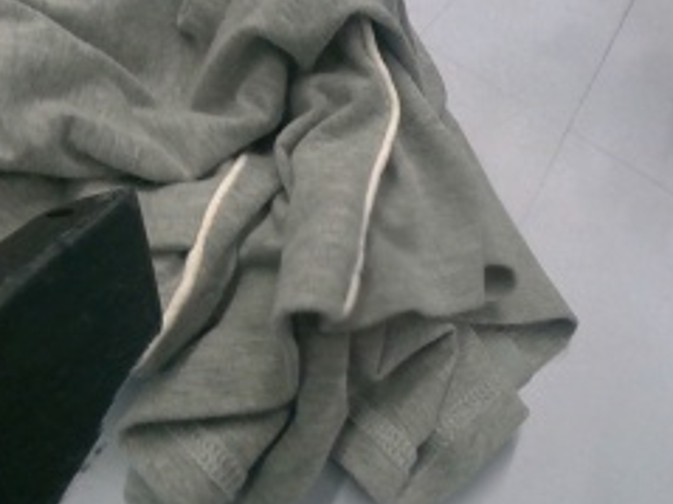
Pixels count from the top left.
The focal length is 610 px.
| more remote of the garment near 291,184 and the point at 460,71 | point at 460,71 |
| farther from lens, the point at 409,164 or the point at 570,384 | point at 570,384 |
| the point at 665,102 distance from viewpoint (cm) | 33.7 |
| farther item, the point at 322,280 vs the point at 150,375 | point at 150,375 |
| camera range to the point at 235,252 (cm) | 16.9 |
